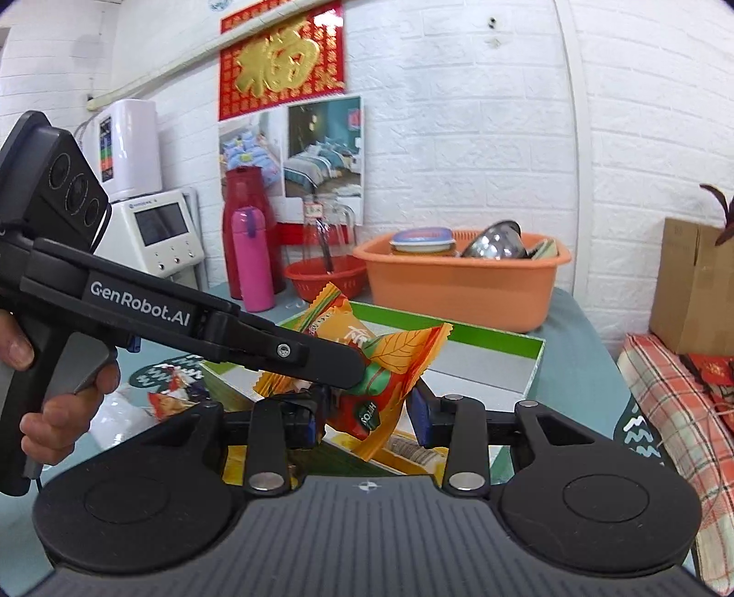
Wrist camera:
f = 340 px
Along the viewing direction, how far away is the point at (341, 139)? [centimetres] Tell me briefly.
The depth of the point at (341, 139) is 65.6 centimetres.
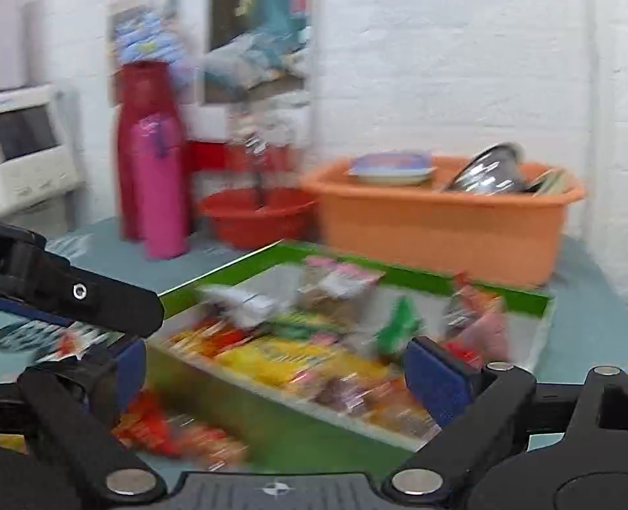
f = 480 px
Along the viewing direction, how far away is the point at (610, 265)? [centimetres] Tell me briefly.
The depth of the point at (610, 265) is 68.0 centimetres.
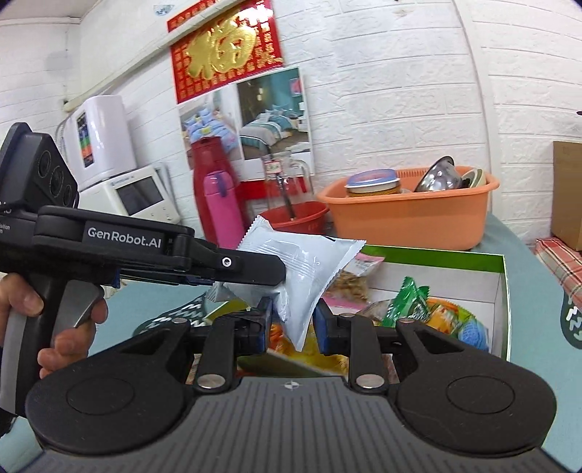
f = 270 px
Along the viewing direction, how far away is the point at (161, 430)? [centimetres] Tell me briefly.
The depth of the point at (161, 430) is 3.8 centimetres.
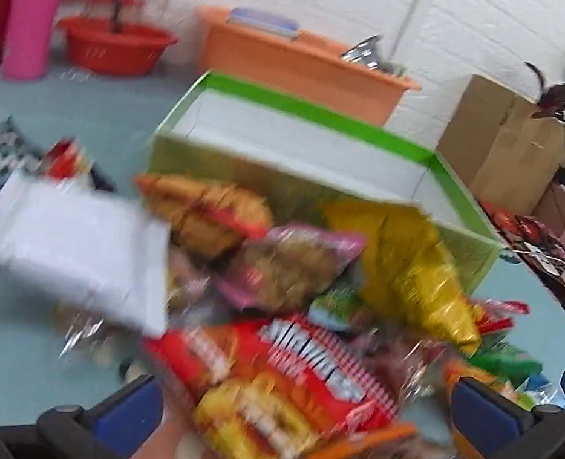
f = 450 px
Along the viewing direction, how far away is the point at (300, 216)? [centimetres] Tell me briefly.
The depth of the point at (300, 216) is 31.1 centimetres.
